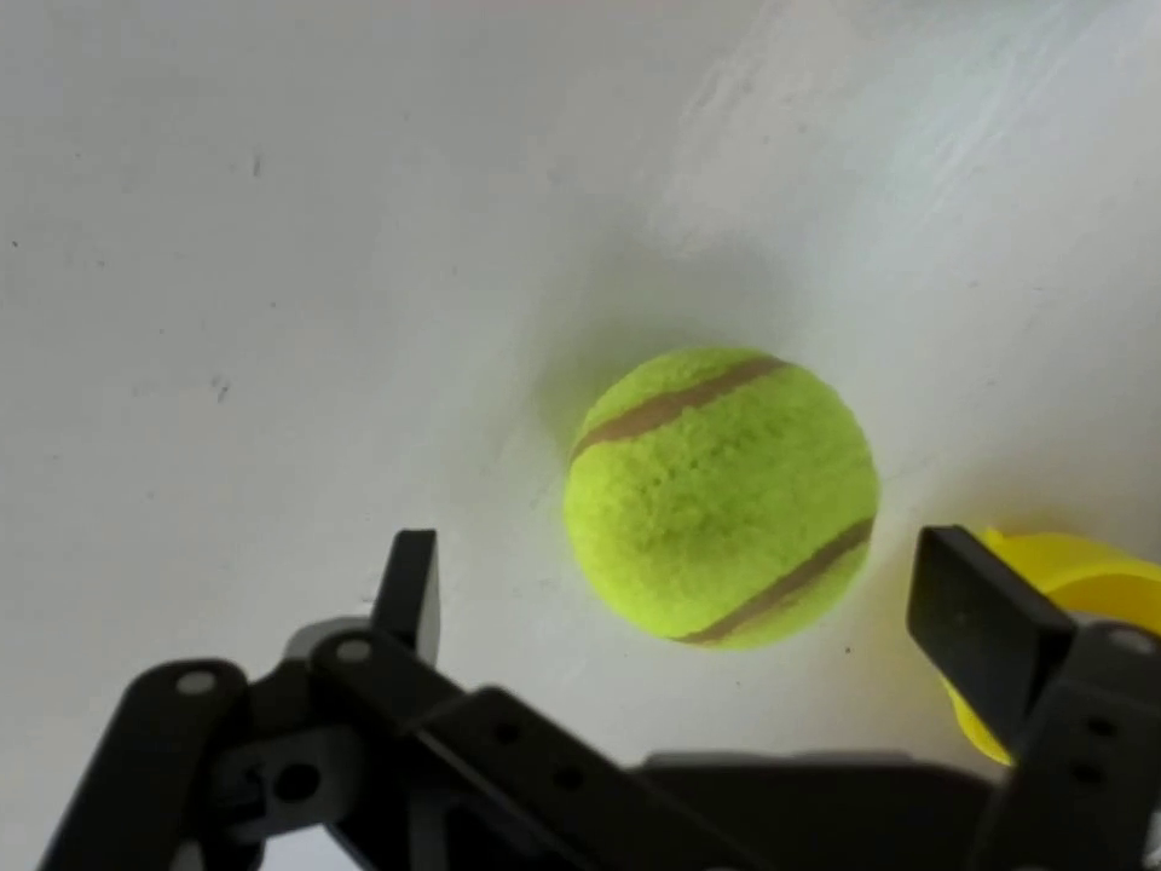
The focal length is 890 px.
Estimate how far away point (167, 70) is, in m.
0.181
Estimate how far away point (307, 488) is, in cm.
22.1
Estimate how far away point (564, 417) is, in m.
0.215
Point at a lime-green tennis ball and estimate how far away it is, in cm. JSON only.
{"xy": [721, 497], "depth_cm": 16.8}
